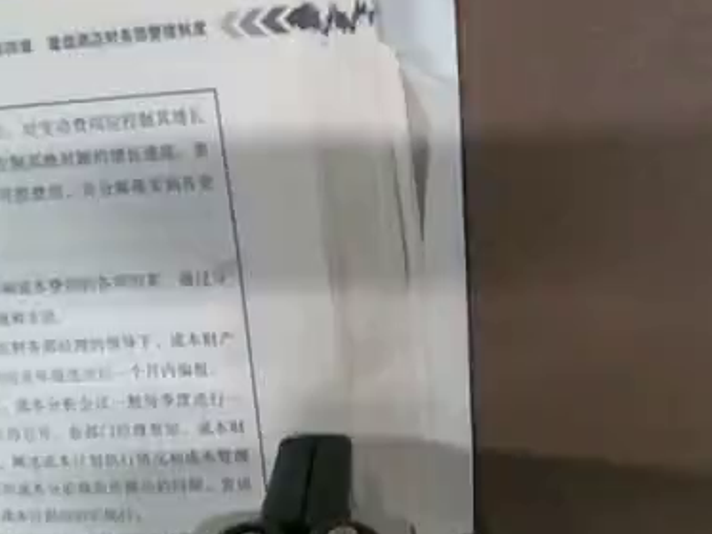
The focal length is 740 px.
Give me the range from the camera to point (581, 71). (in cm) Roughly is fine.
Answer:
13 centimetres
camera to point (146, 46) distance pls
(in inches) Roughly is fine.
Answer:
6 inches
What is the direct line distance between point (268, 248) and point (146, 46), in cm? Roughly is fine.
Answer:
5 centimetres
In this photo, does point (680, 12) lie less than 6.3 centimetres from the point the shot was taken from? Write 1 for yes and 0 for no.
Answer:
0
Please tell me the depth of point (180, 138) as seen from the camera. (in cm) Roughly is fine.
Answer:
15 centimetres
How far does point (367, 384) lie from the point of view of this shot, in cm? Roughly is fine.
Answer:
15 centimetres
